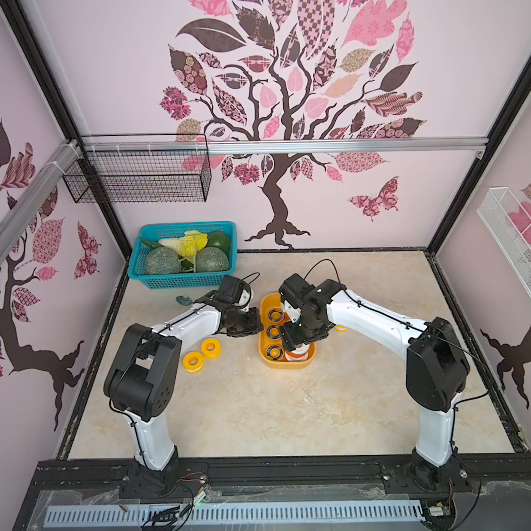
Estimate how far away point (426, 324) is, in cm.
52.8
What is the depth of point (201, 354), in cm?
93.7
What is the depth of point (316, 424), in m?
0.838
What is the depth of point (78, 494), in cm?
73.6
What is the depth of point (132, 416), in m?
0.526
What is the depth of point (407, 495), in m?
0.729
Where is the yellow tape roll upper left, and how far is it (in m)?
(211, 348), 0.959 m
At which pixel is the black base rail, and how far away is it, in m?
(112, 491), 0.734 m
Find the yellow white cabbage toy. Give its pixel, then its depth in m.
(186, 246), 1.131 m
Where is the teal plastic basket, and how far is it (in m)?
(140, 275), 1.087 m
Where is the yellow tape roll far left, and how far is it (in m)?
(193, 363), 0.933 m
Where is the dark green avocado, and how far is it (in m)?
(220, 239), 1.158 m
